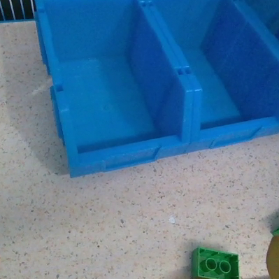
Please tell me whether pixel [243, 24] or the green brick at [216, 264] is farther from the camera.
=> pixel [243, 24]
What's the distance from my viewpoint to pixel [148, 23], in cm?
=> approx. 37.6 cm
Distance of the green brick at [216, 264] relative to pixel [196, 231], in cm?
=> approx. 4.9 cm
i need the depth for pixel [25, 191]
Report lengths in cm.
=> approx. 33.1 cm
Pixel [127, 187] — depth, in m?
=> approx. 0.357 m
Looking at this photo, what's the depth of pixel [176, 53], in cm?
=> approx. 34.5 cm
